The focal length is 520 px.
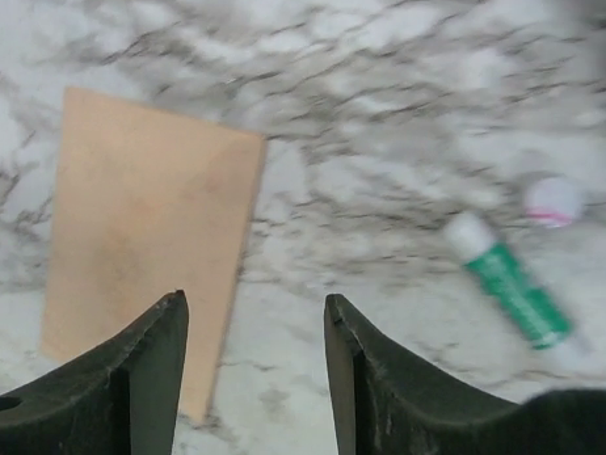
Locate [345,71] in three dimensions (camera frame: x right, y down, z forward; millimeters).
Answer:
(18, -68, 227)

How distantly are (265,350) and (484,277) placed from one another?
11.6 centimetres

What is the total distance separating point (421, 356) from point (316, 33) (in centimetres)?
15.6

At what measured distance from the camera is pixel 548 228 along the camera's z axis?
222 mm

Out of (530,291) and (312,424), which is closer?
(530,291)

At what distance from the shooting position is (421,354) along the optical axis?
0.247m

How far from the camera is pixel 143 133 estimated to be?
0.256 meters

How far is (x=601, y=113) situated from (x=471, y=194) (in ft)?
0.188

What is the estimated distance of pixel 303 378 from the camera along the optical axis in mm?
264

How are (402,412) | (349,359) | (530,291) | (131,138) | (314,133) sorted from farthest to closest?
(131,138) → (314,133) → (530,291) → (349,359) → (402,412)

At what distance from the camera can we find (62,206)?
0.277m

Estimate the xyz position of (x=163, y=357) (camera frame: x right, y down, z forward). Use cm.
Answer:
(-3.2, 3.0, 11.6)

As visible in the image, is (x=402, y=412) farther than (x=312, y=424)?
No

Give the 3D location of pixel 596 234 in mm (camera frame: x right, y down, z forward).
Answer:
(121, 3, 218)

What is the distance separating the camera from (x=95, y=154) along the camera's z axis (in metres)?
0.265

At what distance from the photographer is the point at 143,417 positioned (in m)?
0.099

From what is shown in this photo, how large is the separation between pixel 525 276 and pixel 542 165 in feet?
0.151

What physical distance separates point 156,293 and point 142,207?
0.154 ft

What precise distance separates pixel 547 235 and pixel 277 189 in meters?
0.120

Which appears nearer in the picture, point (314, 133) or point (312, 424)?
point (314, 133)

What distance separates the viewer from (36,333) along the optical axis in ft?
0.991

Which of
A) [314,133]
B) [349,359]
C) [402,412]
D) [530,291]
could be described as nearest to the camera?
[402,412]

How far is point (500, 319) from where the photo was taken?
0.235 m
